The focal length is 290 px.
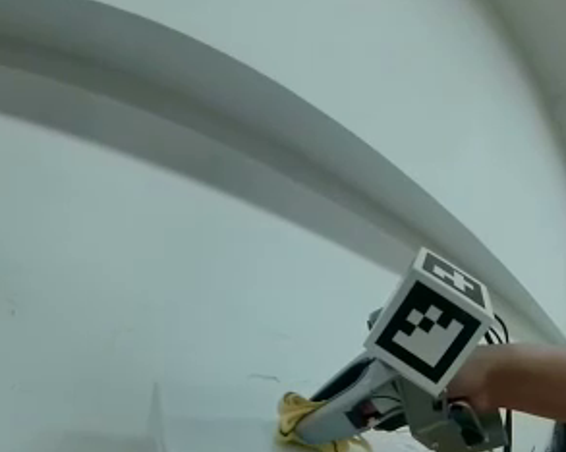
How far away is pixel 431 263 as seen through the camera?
0.636 ft

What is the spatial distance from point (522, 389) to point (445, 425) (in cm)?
7.6

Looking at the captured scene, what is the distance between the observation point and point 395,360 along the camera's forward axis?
0.555ft

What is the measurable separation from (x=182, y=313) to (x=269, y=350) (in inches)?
7.98

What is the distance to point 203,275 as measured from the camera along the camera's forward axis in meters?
0.548

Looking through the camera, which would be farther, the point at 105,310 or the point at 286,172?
the point at 286,172

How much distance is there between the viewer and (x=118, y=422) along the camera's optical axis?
40.0 cm

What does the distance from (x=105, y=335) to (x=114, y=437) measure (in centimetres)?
19.2

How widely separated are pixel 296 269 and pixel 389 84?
0.485 metres

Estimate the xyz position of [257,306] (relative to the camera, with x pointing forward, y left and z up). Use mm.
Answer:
(589, 53, -164)

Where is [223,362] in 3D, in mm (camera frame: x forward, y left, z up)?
(524, 122, -263)

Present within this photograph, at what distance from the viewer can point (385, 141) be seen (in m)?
0.628

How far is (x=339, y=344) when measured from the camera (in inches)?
26.48

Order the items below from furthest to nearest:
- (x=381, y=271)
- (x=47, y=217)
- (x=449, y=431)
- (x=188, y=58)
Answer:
1. (x=381, y=271)
2. (x=188, y=58)
3. (x=47, y=217)
4. (x=449, y=431)

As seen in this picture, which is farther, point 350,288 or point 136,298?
point 350,288

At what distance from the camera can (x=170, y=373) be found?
47.1cm

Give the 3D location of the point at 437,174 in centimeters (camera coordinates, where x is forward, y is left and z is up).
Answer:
(71.6, -38.7, 14.6)

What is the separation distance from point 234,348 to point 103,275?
11.21 inches

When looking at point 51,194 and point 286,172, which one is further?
point 286,172

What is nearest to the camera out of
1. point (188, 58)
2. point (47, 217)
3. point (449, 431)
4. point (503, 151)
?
point (449, 431)

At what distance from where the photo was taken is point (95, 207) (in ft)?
1.574

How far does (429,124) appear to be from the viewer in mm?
730

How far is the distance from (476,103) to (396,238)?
57.0 cm
